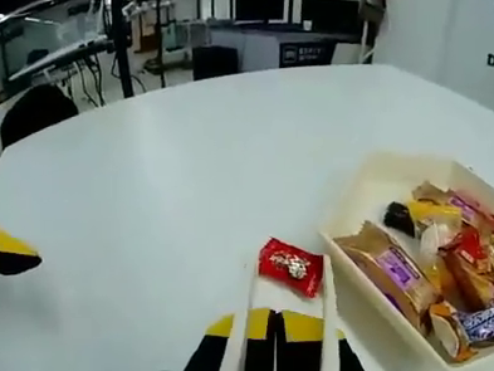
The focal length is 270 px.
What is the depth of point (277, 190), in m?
0.242
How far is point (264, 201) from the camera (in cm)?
22.9
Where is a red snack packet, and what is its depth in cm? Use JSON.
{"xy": [287, 264], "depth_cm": 16.2}
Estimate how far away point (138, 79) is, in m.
3.218
